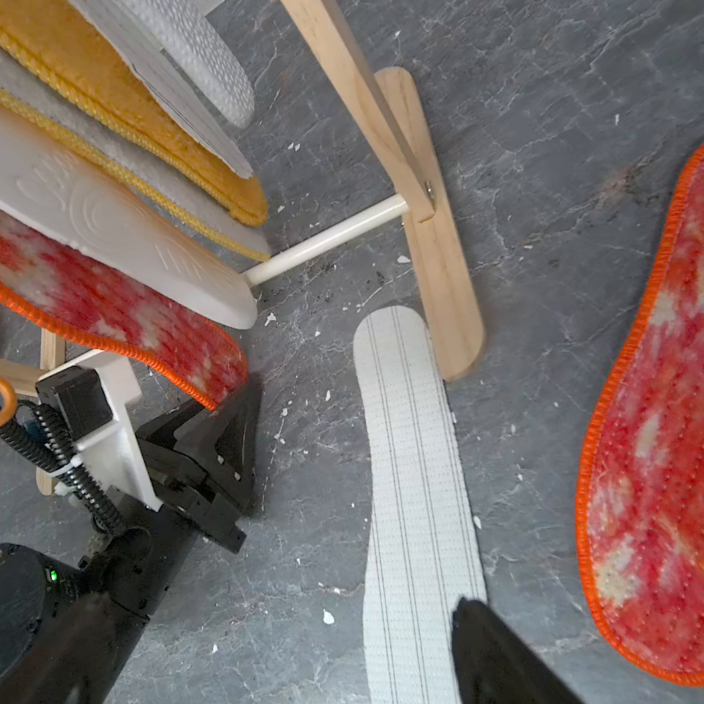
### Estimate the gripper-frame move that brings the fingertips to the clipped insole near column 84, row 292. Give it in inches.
You'd move 4 in left, 1 in up and 5 in forward.

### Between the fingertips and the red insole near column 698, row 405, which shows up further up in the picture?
In the picture, the red insole near column 698, row 405 appears further up.

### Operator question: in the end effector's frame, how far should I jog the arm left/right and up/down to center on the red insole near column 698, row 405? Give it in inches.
Aligning the claw with the red insole near column 698, row 405 in the tool frame takes 8 in right and 1 in down.

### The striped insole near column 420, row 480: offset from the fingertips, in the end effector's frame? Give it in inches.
In the end effector's own frame, reaching the striped insole near column 420, row 480 takes a move of 3 in right, 4 in down and 6 in forward.

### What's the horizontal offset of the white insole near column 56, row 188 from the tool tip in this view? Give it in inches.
Maybe 4 in left.

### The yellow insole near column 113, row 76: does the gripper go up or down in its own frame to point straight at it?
In gripper coordinates, the vertical direction toward the yellow insole near column 113, row 76 is up.

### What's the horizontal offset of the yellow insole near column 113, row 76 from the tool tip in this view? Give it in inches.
Maybe 4 in left.

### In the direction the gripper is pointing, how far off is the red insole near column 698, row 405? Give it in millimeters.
That'd be 120 mm.

